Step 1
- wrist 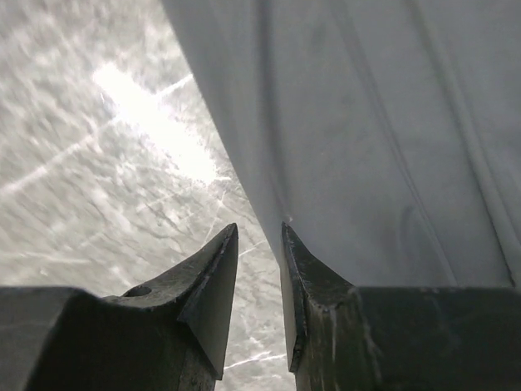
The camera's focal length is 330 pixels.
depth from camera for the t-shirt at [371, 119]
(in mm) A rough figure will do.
228
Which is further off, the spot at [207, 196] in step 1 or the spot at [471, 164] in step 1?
spot at [207, 196] in step 1
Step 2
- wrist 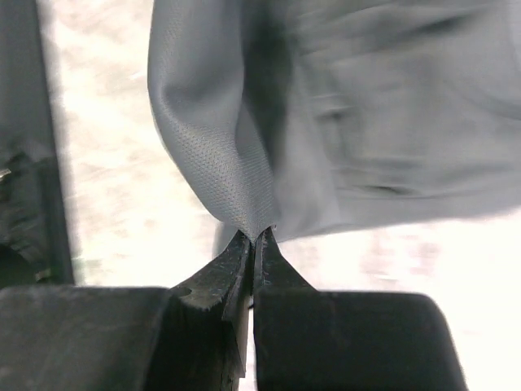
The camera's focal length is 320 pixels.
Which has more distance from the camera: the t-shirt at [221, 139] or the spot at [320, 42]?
spot at [320, 42]
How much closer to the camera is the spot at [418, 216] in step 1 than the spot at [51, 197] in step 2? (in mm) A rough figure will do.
41
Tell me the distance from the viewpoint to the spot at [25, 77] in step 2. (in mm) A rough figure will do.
254
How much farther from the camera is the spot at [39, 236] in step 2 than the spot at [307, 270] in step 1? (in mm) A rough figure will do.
184
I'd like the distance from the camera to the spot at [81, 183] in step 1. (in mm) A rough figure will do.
287
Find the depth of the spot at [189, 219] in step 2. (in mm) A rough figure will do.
272
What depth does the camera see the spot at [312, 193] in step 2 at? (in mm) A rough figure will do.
249
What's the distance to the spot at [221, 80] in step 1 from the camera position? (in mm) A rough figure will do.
245
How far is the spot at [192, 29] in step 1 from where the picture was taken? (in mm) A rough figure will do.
244
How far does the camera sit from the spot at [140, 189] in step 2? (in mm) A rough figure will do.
269
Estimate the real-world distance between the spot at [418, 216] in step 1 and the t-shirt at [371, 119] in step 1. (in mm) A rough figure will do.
78
